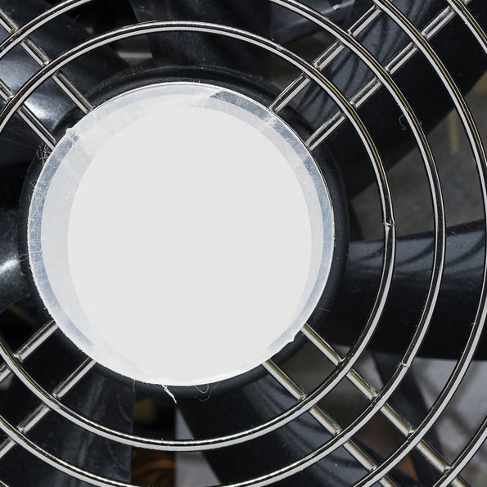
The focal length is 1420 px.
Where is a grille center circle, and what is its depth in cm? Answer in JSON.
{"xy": [181, 233], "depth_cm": 16.7}
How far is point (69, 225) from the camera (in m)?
0.17
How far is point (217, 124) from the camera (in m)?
0.17
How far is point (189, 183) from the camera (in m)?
0.17
